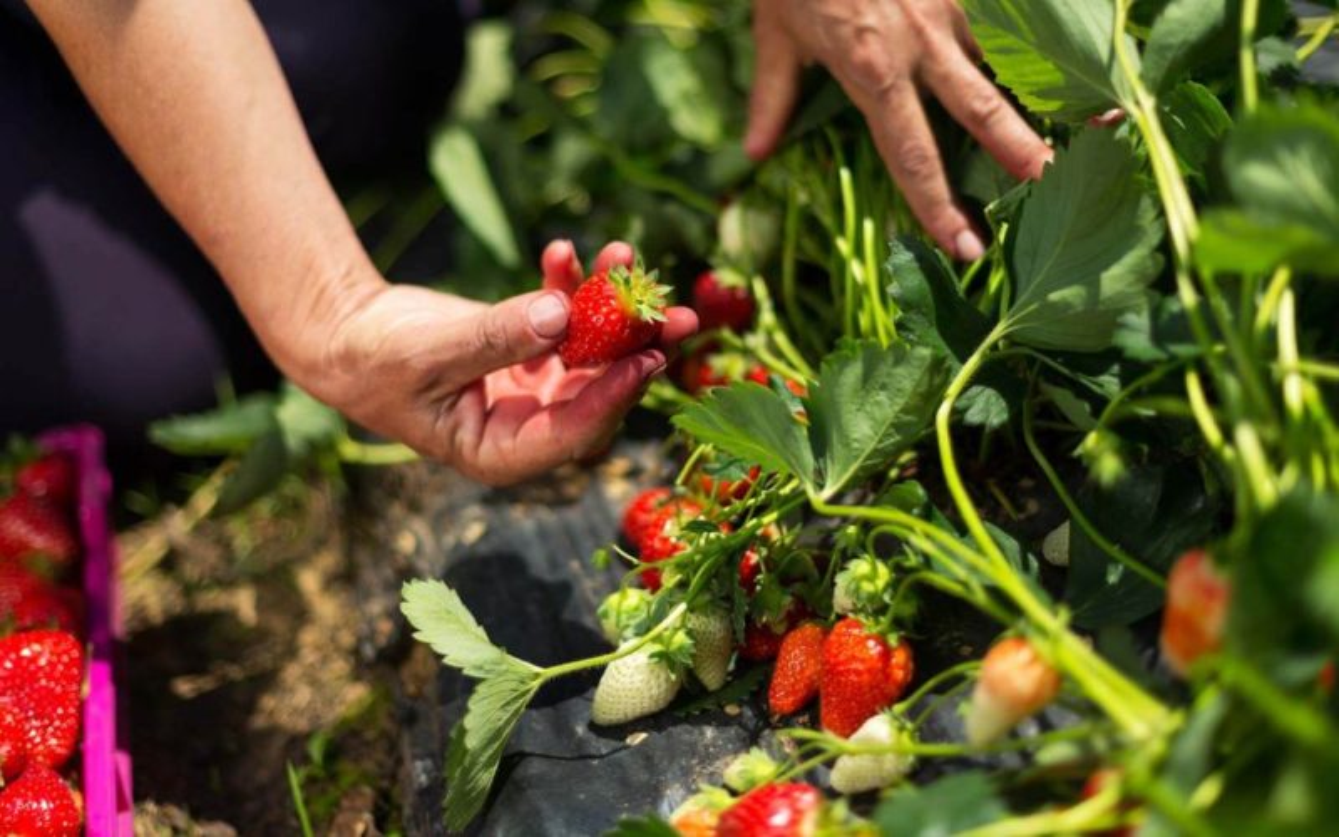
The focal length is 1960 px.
Q: What's the distance to the small strawberry at (1194, 611) from the camera position? Roughly is fine.
A: 51 cm
Q: I'd like the real length of the small strawberry at (1194, 611), please. Roughly is fine.
A: 3 cm
